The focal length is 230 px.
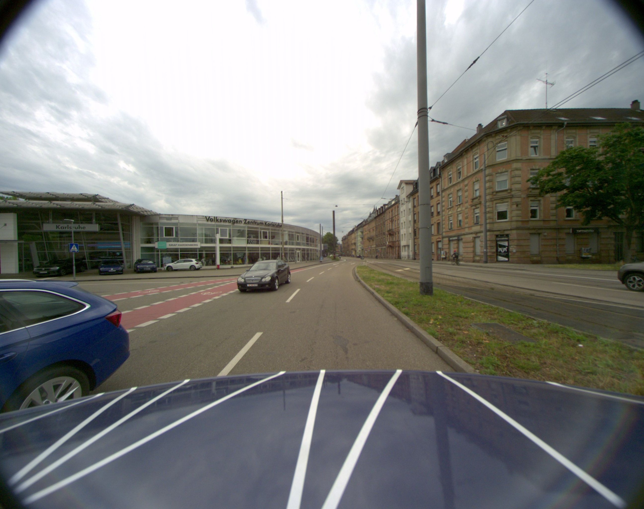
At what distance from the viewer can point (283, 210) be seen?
38.3 m

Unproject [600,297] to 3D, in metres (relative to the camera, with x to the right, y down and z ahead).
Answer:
(9.84, 1.42, 8.03)

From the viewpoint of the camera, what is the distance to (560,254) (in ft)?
83.1

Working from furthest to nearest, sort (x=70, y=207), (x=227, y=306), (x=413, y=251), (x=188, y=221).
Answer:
(x=413, y=251) > (x=188, y=221) > (x=70, y=207) > (x=227, y=306)

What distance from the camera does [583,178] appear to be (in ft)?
56.1

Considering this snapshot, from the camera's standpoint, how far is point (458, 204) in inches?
1306

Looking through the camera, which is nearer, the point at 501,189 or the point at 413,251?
the point at 501,189

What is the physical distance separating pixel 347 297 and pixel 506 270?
61.5ft

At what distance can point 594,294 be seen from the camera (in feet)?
28.3

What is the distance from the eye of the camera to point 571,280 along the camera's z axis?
1247 centimetres

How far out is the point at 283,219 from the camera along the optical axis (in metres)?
38.4

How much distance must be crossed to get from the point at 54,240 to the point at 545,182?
52635 millimetres

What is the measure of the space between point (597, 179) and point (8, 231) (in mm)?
51875

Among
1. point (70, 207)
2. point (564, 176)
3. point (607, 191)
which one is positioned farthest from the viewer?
point (70, 207)

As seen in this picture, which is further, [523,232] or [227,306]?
[523,232]

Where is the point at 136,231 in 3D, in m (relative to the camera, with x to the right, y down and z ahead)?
(-23.43, -3.23, 28.40)

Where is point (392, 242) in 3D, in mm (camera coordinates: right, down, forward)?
(18943, -3892, 62149)

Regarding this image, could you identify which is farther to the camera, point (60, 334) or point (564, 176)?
point (564, 176)

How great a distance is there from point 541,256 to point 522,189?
7702 mm

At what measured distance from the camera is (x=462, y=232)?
3222 cm

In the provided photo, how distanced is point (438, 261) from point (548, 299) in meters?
30.2

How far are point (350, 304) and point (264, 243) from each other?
102 ft

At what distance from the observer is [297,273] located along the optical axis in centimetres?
2264
